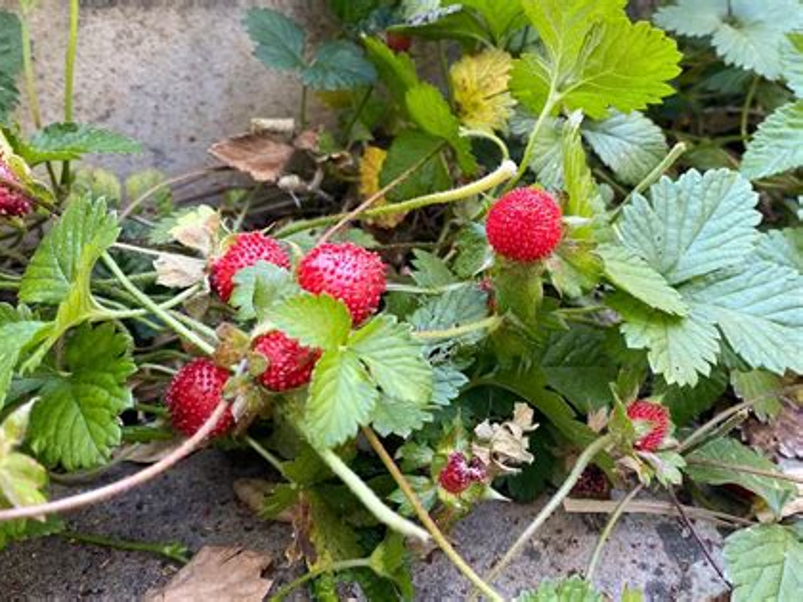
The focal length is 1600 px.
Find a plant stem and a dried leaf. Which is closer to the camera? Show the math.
Plant stem: pixel (553, 503), depth ~ 25.0 cm
Dried leaf: pixel (255, 155), depth ~ 31.6 cm
Comparison: 25.0 < 31.6
Closer: plant stem
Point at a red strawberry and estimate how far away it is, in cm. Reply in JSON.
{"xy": [345, 276], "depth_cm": 23.4}
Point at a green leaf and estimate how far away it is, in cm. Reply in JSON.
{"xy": [83, 400], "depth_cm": 23.9}
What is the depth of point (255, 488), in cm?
27.2
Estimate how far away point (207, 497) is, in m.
0.273
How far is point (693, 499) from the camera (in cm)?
28.2
